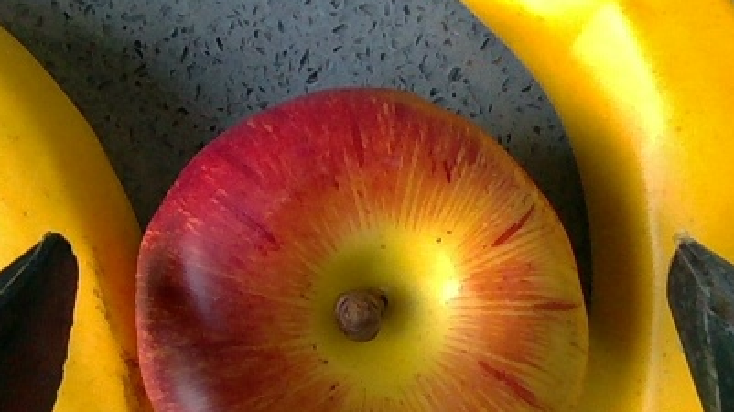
Operator: Which way should I push the table banana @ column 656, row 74 to get it farther from the sorted apple: right or left, from the camera's view?
1. left 2. right
Robot: 2
Operator: Sorting the image centre and the table banana by x ascending, which comes first, the centre or the object?
1. the object 2. the centre
Robot: 2
Operator: If this image loads line by line from the bottom up, which of the sorted apple or the table banana appears on screen first?
1. the sorted apple 2. the table banana
Robot: 1
